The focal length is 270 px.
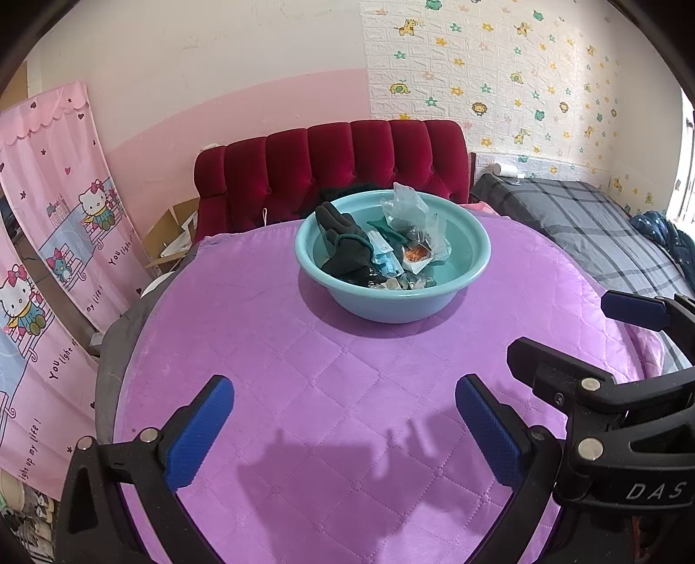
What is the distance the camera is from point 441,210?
1.336 ft

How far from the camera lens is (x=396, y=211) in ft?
1.183

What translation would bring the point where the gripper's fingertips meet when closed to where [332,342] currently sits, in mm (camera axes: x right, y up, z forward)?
(-13, -20, 216)

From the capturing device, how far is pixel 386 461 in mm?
234

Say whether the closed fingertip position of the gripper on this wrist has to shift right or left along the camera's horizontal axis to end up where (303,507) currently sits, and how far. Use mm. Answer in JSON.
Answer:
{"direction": "left", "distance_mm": 38}

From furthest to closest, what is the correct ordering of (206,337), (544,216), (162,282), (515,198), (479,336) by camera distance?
(515,198), (544,216), (162,282), (206,337), (479,336)

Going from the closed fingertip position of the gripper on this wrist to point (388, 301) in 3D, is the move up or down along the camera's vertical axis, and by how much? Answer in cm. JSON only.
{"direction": "up", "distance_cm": 3.4}

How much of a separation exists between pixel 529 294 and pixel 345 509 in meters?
0.396

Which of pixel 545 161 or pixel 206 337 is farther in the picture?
pixel 545 161

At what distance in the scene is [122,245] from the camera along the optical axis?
1.044 m

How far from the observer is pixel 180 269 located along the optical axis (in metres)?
0.488

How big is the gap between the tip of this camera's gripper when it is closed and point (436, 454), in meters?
0.188

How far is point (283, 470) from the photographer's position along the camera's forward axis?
0.234m

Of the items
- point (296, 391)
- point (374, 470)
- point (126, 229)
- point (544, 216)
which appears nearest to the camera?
point (374, 470)

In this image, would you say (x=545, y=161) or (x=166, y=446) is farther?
(x=545, y=161)

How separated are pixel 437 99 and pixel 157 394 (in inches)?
57.19

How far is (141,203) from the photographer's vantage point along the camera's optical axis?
1112 mm

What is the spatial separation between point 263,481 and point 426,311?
0.273m

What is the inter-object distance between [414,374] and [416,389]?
0.066 ft

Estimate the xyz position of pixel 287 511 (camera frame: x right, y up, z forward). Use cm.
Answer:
(-5.5, -21.2, 20.2)

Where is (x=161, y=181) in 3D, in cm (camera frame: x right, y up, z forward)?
(-94.8, 62.3, 106.3)

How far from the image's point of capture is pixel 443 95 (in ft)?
3.043

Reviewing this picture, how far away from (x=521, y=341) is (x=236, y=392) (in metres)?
0.310

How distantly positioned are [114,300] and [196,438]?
137.8cm

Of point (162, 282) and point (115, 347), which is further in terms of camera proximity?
point (162, 282)

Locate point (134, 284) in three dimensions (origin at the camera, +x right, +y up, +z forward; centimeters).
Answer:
(-113.2, 8.4, 113.2)

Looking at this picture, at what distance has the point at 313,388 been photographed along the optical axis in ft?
0.989
